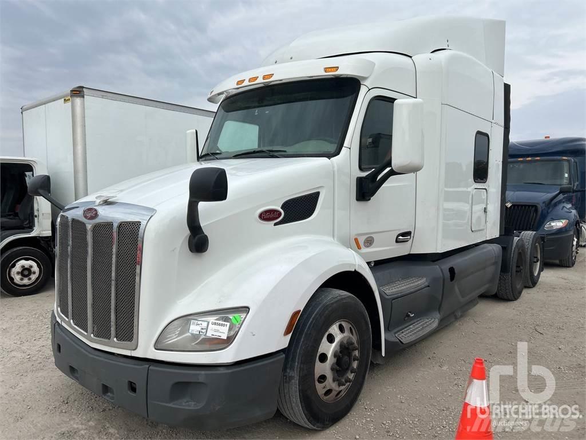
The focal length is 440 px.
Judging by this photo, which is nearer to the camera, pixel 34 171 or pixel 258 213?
pixel 258 213

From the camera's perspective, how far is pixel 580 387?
152 inches

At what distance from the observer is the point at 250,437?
3031mm

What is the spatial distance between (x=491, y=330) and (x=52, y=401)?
4715 millimetres

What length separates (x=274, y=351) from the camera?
106 inches

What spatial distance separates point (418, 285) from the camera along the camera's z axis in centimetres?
422

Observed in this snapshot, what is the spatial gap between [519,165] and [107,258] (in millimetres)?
10386

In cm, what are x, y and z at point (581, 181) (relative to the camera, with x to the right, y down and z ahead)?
(738, -99, 1130)

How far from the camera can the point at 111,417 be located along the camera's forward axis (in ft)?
10.7

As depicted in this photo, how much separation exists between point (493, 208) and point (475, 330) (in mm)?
1629

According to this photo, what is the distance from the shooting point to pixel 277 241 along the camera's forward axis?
10.1 feet

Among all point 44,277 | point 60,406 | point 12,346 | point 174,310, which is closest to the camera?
point 174,310

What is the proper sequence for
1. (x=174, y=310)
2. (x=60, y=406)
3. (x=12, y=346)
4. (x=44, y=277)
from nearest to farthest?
1. (x=174, y=310)
2. (x=60, y=406)
3. (x=12, y=346)
4. (x=44, y=277)

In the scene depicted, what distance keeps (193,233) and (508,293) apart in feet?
18.5

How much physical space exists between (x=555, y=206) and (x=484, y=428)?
8191mm

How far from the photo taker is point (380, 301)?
3.72 meters

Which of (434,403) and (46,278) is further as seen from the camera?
(46,278)

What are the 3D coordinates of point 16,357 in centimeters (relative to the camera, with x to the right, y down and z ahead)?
(-277, 138, 443)

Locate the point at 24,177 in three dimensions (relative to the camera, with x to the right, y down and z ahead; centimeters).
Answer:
(-464, -74, 761)

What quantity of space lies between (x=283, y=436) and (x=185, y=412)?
0.87 metres

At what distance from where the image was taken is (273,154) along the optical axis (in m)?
3.69

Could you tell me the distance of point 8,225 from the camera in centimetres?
712
